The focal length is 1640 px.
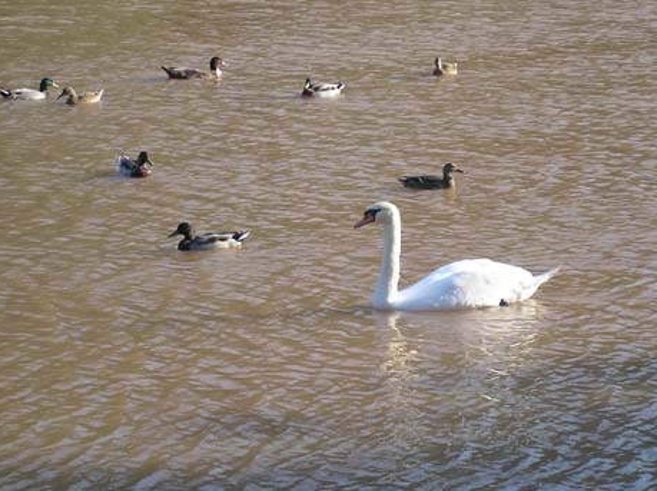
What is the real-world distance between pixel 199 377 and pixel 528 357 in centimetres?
231

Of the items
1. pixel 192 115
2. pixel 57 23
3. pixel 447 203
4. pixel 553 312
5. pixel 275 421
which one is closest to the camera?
pixel 275 421

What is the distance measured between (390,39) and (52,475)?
13.4 meters

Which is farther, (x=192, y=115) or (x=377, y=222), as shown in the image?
(x=192, y=115)

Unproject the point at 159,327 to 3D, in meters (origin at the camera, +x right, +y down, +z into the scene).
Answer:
(-1.26, 0.61, 12.24)

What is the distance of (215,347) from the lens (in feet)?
38.7

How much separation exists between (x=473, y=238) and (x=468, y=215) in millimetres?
672

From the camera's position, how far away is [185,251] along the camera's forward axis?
547 inches

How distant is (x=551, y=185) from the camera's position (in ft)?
50.8

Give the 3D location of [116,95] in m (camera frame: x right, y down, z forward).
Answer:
(-2.55, -1.81, 19.73)

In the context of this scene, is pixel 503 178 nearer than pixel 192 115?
Yes

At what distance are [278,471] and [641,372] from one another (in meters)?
2.83

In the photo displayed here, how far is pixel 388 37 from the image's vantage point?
73.1 feet

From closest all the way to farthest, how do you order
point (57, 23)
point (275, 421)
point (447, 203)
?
point (275, 421), point (447, 203), point (57, 23)

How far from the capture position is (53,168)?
54.7 ft

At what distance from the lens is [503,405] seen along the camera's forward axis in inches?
417

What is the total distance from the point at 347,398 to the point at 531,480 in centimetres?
170

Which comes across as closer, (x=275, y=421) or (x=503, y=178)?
(x=275, y=421)

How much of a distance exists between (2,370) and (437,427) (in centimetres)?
314

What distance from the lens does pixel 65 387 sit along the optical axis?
435 inches

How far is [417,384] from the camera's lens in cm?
1103

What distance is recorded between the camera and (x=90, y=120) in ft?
61.1

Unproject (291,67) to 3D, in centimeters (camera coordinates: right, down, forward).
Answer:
(-47, -224, 2063)
